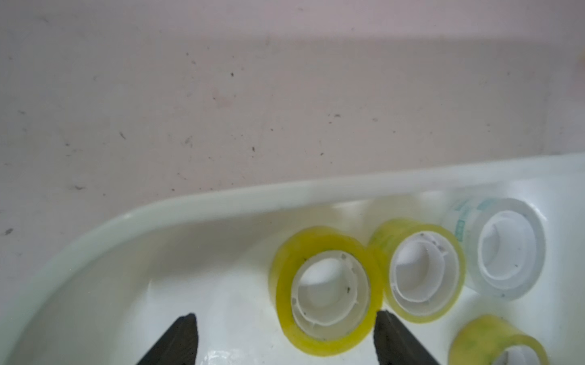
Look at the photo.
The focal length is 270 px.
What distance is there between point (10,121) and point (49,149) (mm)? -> 17
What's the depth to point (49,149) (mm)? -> 108
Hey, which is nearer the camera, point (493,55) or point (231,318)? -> point (231,318)
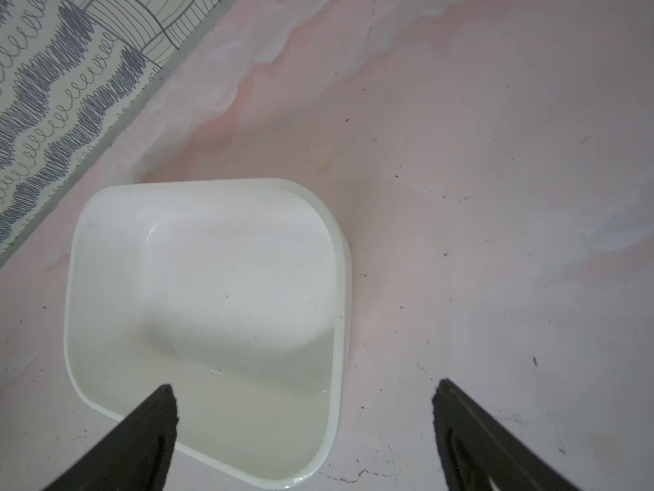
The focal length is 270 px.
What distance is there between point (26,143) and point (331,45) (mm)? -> 368
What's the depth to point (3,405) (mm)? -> 358
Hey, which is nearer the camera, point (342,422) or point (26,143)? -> point (342,422)
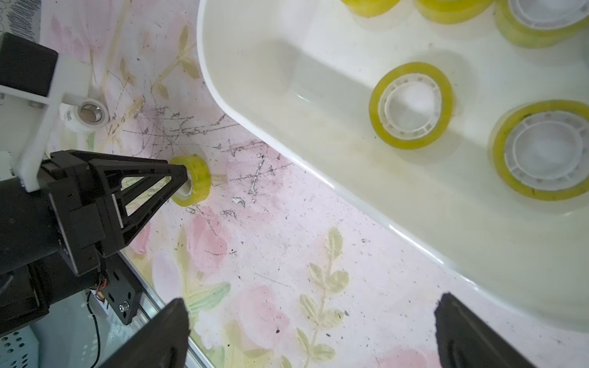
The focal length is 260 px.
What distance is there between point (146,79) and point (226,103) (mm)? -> 202
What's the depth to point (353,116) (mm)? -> 183
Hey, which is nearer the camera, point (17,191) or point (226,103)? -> point (226,103)
